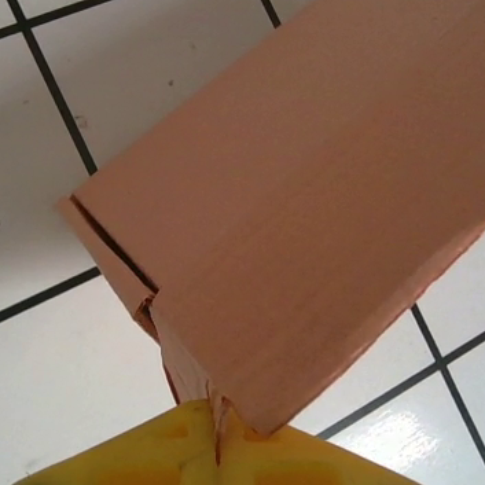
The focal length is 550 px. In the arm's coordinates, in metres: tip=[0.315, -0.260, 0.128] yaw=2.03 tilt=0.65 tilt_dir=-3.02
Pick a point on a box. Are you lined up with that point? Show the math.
Box: at (289, 210)
Going straight down, the gripper lands at: (136, 368)
Gap right in the picture ≈ 0.015 m
Gap up in the picture ≈ 0.040 m
Picture right, in the arm's axes = (cos(yaw), sin(yaw)) = (cos(2.03), sin(2.03)) = (-0.443, 0.896)
Picture up, in the arm's axes = (-sin(yaw), cos(yaw)) = (-0.896, -0.443)
Move = gap right × picture right + gap up × picture up = 0.015 × (-0.443, 0.896) + 0.040 × (-0.896, -0.443) = (-0.042, -0.004) m
Goal = tip + move = (0.315, -0.260) + (-0.042, -0.004) = (0.273, -0.264) m
Length of the move = √((-0.042)² + (-0.004)²) = 0.042 m
Lined up (within 0.02 m)? 0.042 ≥ 0.02, so no
